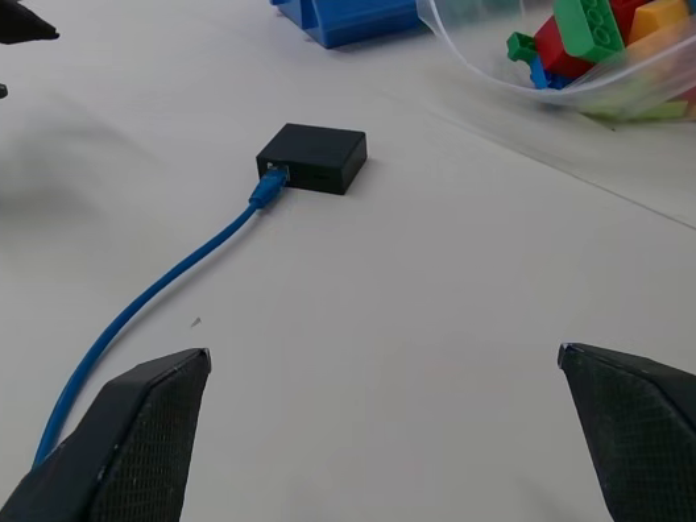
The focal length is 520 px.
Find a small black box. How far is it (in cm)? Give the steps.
Position in the image: (323, 158)
Endpoints: (264, 150), (361, 165)
Apparent span = √((361 - 264)² + (165 - 150)²) = 98 px
Real span ≈ 5.8 cm
Depth = focal length · real span / apparent span = 520 · 5.8 / 98 = 30.8 cm
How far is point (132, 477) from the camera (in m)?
0.066
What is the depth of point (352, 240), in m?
0.268
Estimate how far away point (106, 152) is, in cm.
35.1
